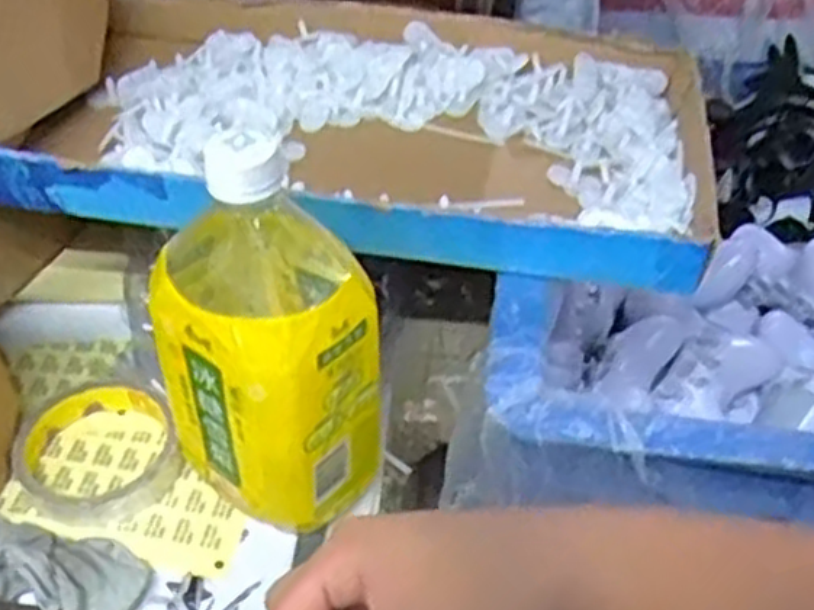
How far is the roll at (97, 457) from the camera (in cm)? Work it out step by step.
Edge pixels: (12, 462), (183, 462)
Actual size ≈ 9.1 cm
Size in the image = 183 - 12 = 171 px
Focal length ≈ 970 px
Distance = focal length × actual size / size in the image = 970 × 9.1 / 171 = 51.6 cm
